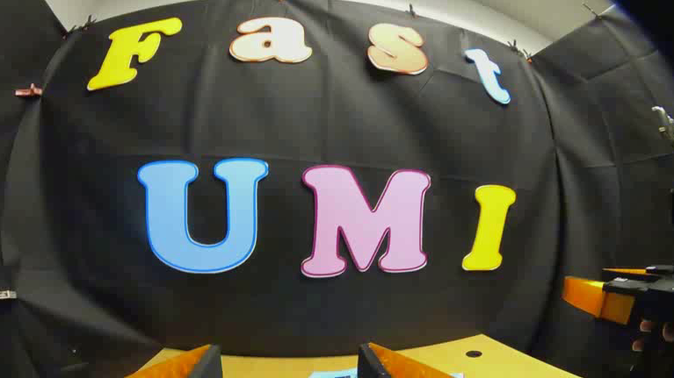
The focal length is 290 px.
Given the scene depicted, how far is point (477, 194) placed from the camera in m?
0.791

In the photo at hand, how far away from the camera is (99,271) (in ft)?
1.731

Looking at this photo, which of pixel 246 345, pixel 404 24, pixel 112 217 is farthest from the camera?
pixel 404 24

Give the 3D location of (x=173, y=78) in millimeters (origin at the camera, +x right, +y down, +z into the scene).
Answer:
(-450, -386, 660)

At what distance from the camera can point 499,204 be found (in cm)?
80.6

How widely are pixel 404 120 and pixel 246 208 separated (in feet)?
1.690

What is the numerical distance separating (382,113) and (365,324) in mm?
682

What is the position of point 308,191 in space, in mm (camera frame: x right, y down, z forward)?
(-70, 7, 681)

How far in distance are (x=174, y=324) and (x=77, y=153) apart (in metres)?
0.645

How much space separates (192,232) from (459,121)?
0.856m

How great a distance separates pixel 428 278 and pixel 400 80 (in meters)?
0.675

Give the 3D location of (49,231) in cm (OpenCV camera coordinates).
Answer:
(-80.4, 10.5, 47.2)

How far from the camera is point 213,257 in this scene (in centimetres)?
61.0

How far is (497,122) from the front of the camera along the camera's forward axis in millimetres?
873

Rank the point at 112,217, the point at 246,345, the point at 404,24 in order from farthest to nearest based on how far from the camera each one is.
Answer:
the point at 404,24 > the point at 246,345 > the point at 112,217

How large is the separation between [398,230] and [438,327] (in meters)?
0.416

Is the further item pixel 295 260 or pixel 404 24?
pixel 404 24

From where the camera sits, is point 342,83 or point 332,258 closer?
point 332,258

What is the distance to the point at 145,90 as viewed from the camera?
2.076 feet

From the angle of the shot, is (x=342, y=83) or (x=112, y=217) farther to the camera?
(x=342, y=83)

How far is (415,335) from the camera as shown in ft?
2.470

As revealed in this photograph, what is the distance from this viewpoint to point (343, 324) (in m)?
0.704

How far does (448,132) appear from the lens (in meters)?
0.805
